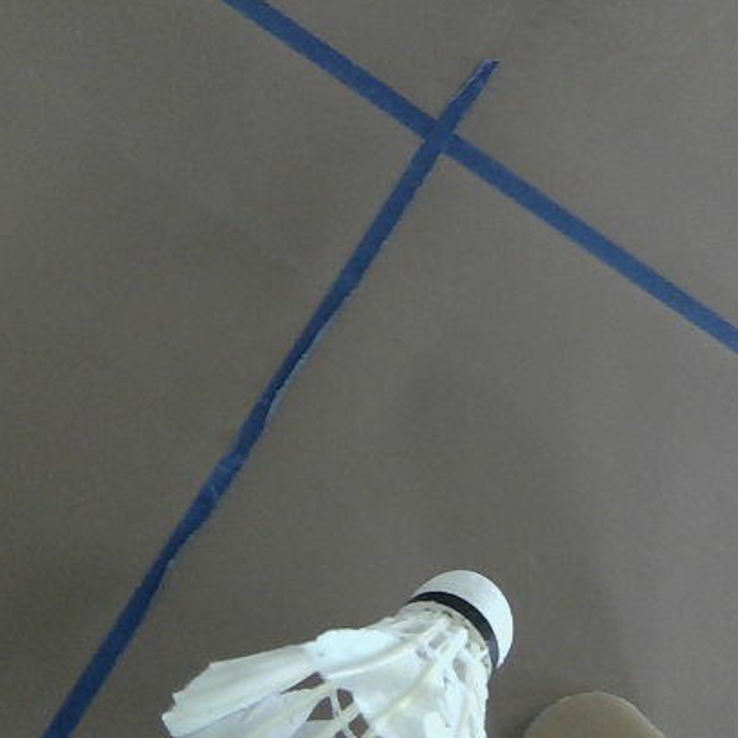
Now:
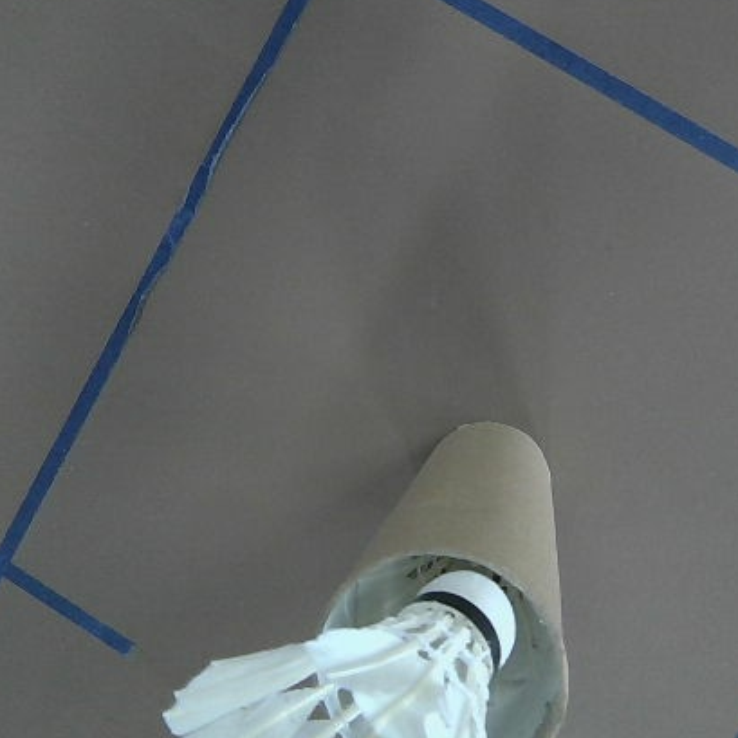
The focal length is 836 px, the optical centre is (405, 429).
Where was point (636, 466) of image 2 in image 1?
[736, 727]
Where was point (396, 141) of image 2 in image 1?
[499, 383]
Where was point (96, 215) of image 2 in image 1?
[107, 456]
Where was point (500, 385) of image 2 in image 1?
[605, 653]
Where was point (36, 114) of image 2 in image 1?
[21, 318]
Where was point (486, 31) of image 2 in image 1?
[601, 267]
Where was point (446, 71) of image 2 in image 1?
[557, 308]
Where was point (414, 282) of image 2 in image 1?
[515, 543]
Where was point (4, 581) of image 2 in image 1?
out of view
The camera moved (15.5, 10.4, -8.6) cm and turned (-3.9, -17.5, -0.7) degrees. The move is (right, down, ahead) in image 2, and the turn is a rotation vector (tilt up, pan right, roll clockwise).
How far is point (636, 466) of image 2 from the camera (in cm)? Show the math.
Match in image 1: (736, 727)
Lens distortion: too large to triangulate
Depth by eye ≈ 42.4 cm
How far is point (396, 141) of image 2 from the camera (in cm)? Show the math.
Match in image 1: (499, 383)
Lens distortion: small
Corrected for the turn = (499, 383) rotated by (3.9, 17.5, 0.7) degrees = (778, 322)
Shift in x = 778 - 396 = 382 px
Pixels from centre = 778 - 405 = 373 px
Depth = (focal length · move right - pixels from centre · move ahead) / shift = (836 · 15.5 - 373 · (-8.6)) / 382 = (12958 - (-3207.8)) / 382 = 16165.8 / 382 = 42.3 cm
